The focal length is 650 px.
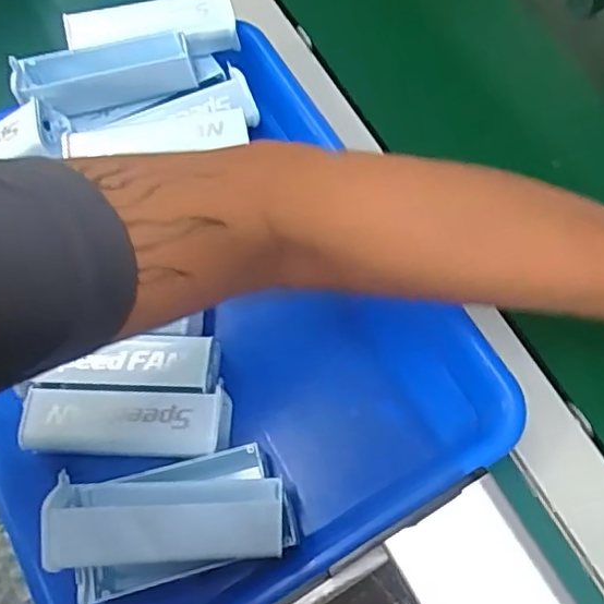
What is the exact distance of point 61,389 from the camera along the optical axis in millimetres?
351

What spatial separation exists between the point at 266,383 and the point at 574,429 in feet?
0.586

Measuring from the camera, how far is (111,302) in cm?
23.0

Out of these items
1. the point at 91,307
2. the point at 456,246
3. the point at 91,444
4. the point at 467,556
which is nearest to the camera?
the point at 467,556

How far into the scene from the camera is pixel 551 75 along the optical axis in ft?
5.152

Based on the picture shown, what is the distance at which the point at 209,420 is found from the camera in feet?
1.109

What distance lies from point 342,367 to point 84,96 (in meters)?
0.224

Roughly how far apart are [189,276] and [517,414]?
0.601 feet

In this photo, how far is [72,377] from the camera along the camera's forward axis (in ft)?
1.156

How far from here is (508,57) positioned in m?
1.570

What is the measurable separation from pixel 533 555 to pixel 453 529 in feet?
0.085

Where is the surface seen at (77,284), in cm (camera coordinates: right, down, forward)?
(-7.4, -0.6, 22.5)

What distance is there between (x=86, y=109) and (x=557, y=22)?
1242 millimetres

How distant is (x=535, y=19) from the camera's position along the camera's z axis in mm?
1331

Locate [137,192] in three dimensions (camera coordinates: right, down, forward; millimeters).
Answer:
(-58, -39, 241)

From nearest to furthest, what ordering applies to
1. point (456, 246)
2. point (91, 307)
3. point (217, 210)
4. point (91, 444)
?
1. point (91, 307)
2. point (217, 210)
3. point (456, 246)
4. point (91, 444)

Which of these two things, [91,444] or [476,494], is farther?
[91,444]

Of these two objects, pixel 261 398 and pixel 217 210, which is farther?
pixel 261 398

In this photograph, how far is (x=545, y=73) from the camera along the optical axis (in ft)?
5.253

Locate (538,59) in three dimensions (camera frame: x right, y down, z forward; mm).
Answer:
(568, -584, 1507)

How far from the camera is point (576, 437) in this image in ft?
1.128

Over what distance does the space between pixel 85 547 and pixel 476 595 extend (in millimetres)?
177

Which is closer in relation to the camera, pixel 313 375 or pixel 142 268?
pixel 142 268
